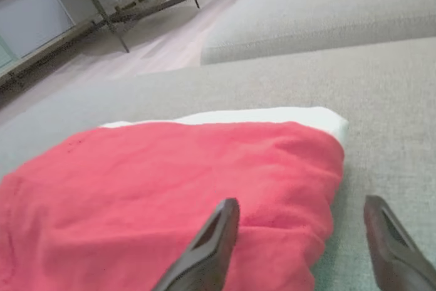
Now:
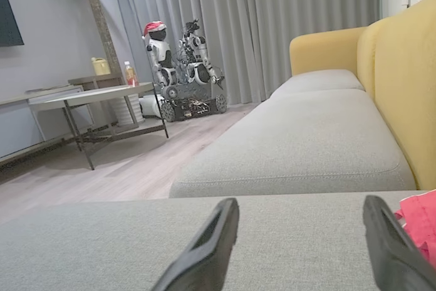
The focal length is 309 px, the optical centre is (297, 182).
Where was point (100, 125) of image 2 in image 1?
[127, 2]
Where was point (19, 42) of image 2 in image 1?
out of view
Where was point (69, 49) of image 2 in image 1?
out of view
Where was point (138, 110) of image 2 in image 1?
out of view
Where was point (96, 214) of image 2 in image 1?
[110, 91]
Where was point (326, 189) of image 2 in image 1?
[403, 39]
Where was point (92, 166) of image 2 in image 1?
[127, 48]
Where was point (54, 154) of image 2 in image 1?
[89, 40]
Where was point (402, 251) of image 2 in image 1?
on the gripper
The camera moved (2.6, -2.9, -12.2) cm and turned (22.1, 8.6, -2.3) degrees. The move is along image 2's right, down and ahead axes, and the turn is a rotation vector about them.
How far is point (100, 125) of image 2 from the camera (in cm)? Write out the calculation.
Match in image 1: (127, 2)
Lens distortion: small
With the camera's turn undone = (127, 2) rotated by (-22.1, -8.6, 2.3) degrees = (95, 122)
Shift in x = 95 − 100 = -5 px, too small to triangulate
Estimated depth ≈ 298.3 cm
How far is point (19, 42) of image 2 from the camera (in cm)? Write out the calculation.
Match in image 1: out of view, so can't triangulate
Estimated depth ≈ 231.3 cm
